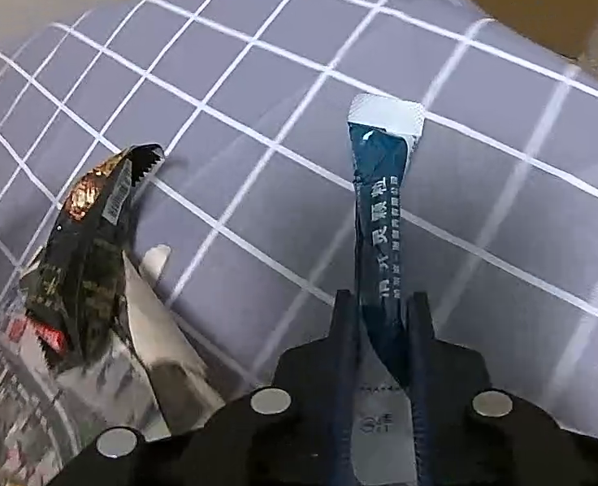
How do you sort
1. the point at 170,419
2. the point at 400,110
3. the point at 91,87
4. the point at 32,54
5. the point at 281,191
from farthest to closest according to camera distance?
1. the point at 32,54
2. the point at 91,87
3. the point at 281,191
4. the point at 400,110
5. the point at 170,419

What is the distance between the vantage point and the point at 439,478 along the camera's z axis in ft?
0.22

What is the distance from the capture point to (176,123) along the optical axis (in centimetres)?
18.7

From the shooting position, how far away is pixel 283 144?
0.17 meters

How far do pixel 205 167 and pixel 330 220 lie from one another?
2.05 inches

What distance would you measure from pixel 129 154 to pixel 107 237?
2.8 cm

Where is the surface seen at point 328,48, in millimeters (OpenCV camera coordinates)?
(10, -72, 175)

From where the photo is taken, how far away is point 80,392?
15.0cm

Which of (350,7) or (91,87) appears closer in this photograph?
(350,7)

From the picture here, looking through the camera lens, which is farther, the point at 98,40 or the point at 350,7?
the point at 98,40

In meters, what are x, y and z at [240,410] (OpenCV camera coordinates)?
(-0.010, 0.028, 0.081)

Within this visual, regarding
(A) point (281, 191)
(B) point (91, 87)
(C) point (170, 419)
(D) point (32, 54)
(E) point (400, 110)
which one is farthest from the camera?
(D) point (32, 54)

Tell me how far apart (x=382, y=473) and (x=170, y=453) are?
0.07 m

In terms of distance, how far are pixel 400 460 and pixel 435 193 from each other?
79mm

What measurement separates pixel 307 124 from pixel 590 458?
0.443 feet

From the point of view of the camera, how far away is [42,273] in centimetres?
15.7

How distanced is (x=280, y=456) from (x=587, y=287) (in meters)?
0.10

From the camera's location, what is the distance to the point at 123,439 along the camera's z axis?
0.07 m

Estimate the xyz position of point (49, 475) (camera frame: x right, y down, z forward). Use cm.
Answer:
(-8.4, 7.7, 13.8)

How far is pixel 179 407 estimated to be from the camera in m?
0.12

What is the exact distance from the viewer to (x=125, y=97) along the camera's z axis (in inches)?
7.92

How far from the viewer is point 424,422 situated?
3.06 inches

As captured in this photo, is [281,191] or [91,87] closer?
[281,191]
